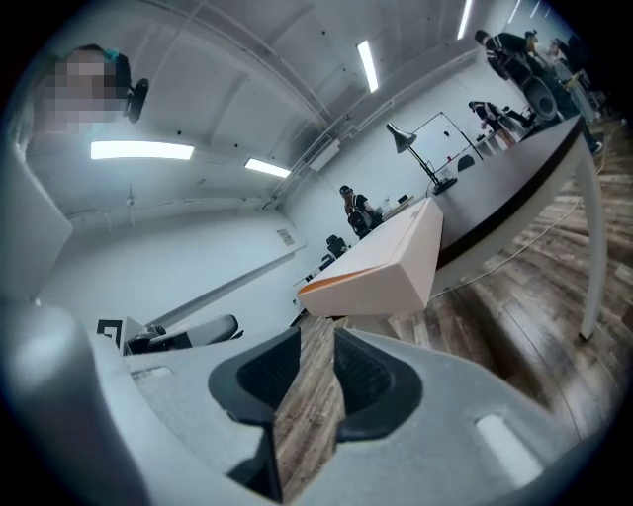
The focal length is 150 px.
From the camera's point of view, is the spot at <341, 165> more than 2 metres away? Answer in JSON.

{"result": true}

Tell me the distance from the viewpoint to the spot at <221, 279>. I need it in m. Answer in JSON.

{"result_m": 2.42}

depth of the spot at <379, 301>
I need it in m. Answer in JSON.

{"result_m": 0.15}

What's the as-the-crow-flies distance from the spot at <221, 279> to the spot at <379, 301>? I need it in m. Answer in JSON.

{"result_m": 2.91}

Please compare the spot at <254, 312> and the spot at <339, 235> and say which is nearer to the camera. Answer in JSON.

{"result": "spot at <254, 312>"}

